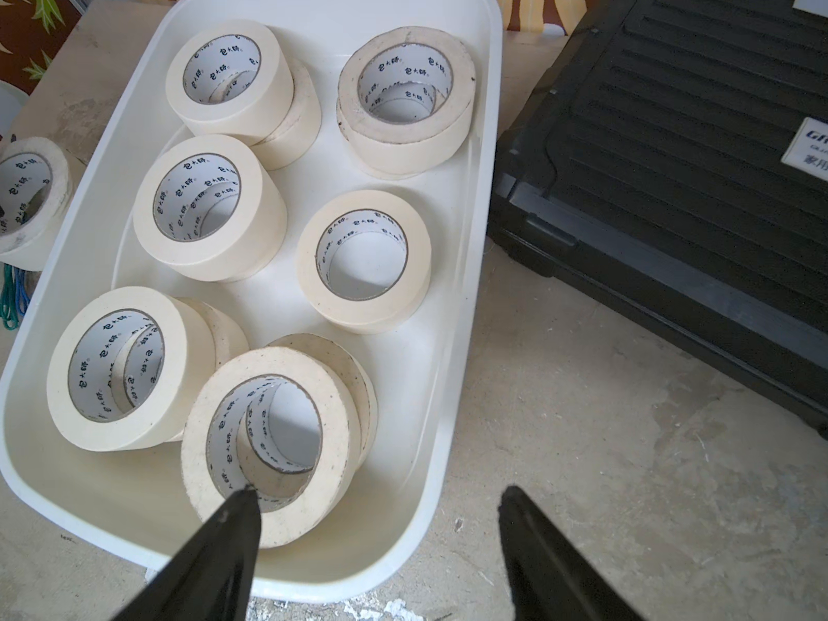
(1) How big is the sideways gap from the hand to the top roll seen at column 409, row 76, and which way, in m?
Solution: Right: 0.031 m.
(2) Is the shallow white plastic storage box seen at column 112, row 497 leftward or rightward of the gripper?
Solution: Left.
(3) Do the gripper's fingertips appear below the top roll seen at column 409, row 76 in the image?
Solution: Yes.
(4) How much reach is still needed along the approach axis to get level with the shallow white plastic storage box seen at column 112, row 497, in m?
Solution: 0.104 m.
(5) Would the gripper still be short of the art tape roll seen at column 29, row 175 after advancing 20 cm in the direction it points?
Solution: Yes.
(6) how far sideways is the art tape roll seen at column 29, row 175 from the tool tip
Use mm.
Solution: Left: 338 mm.
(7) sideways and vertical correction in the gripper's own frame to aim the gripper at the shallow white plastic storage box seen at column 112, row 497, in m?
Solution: Left: 0.189 m, down: 0.136 m.
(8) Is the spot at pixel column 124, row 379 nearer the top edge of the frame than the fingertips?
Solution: Yes.
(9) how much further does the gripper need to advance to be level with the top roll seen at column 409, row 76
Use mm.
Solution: 331 mm.
